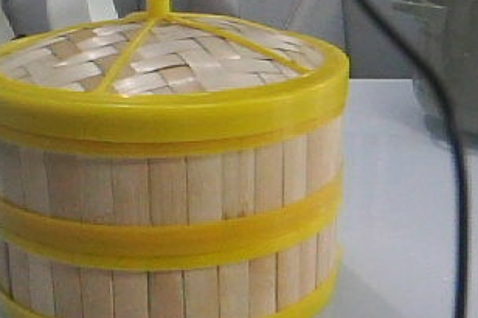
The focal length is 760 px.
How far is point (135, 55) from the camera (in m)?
0.397
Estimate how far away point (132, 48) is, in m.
0.403
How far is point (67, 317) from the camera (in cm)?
40.2
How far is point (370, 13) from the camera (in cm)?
108.3
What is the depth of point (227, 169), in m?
0.370
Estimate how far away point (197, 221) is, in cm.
37.6
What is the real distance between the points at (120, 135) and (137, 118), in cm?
1.1
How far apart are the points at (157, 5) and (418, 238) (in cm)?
24.7
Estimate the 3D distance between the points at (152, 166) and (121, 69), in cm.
5.9
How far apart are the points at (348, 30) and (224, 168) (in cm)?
77.5
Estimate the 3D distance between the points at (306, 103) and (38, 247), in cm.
15.6
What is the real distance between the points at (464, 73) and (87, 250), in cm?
44.6
